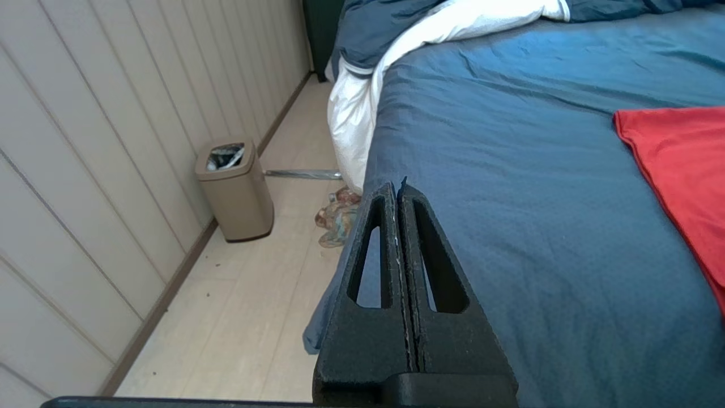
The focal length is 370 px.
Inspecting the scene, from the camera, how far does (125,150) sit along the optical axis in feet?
3.138

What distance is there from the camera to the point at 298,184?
1466 mm

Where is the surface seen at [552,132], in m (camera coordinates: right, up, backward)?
(0.283, 0.110, -0.541)

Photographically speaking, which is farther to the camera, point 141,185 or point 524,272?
point 141,185

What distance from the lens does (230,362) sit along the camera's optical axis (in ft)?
3.161

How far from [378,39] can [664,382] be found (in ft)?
2.741

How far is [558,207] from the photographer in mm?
418

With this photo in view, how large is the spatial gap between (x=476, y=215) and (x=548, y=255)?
0.087 m

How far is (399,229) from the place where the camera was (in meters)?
0.105

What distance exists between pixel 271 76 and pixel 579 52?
4.284 ft

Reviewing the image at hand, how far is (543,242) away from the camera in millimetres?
391

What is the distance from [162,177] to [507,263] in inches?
40.53

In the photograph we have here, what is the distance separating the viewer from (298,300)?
3.543ft

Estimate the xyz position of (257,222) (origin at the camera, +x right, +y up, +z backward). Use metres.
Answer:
(-0.345, -0.049, -1.248)

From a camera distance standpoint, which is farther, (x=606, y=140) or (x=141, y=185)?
(x=141, y=185)

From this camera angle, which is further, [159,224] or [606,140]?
[159,224]

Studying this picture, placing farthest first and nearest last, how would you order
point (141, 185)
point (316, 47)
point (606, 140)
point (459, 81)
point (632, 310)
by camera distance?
point (316, 47) > point (141, 185) > point (459, 81) > point (606, 140) > point (632, 310)

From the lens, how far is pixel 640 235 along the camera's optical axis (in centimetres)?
37.8

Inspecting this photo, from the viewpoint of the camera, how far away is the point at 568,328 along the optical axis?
374mm

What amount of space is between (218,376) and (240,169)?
573mm

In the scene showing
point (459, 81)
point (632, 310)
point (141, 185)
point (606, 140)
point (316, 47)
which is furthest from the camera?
point (316, 47)

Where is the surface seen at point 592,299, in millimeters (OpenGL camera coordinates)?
(230, -91, -362)

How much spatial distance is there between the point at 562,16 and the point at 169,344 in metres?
1.365
